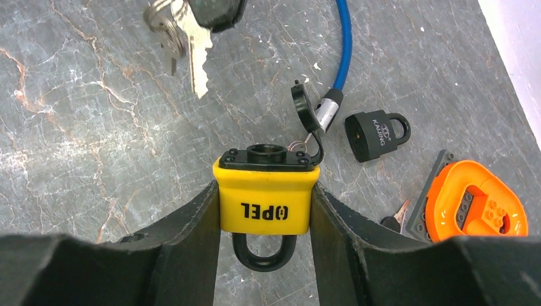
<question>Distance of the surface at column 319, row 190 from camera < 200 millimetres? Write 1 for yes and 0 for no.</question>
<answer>1</answer>
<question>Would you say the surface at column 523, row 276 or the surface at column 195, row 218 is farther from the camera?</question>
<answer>the surface at column 195, row 218</answer>
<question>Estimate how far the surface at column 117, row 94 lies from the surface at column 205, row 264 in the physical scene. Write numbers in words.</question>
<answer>two hundred thirty-four millimetres</answer>
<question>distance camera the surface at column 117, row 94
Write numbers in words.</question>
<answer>two hundred seventy millimetres</answer>
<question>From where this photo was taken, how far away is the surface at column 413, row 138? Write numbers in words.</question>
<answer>three hundred sixty-seven millimetres</answer>
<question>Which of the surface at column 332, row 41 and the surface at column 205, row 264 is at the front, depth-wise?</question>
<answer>the surface at column 205, row 264</answer>
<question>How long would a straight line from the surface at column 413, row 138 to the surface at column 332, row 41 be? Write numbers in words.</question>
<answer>one hundred sixty-nine millimetres</answer>
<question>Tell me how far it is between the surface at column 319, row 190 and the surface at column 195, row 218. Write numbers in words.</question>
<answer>fifty-eight millimetres</answer>
